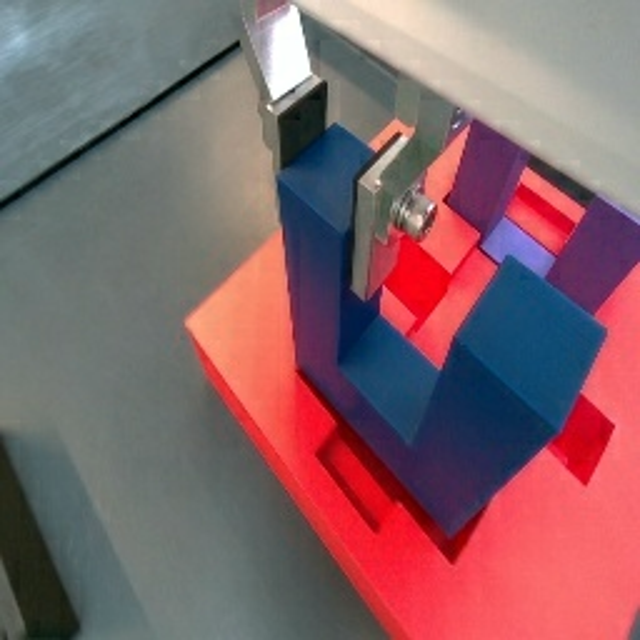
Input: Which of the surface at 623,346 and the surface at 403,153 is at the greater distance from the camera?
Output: the surface at 623,346
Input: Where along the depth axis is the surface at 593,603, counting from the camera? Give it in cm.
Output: approx. 16.8 centimeters
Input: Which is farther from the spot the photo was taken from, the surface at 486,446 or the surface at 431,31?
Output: the surface at 486,446
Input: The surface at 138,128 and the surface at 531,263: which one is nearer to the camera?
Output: the surface at 531,263
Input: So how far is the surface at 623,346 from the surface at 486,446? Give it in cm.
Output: approx. 15.7 centimeters
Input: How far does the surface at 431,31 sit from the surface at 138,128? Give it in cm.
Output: approx. 36.9 centimeters
